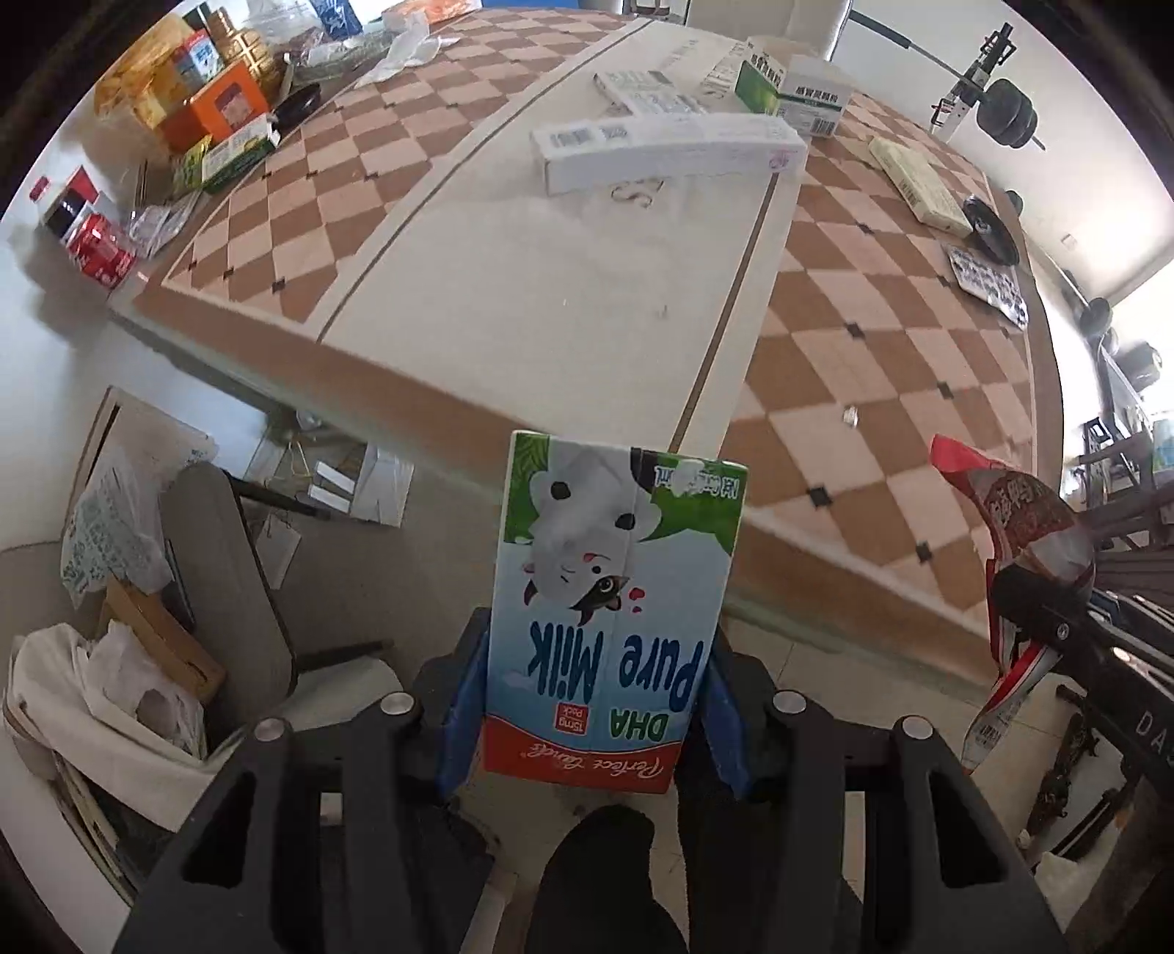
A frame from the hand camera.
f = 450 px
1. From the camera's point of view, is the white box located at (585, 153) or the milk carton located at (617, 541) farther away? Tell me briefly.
The white box, I'd say.
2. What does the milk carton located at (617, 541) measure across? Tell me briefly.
Around 1.8 inches, I'd say.
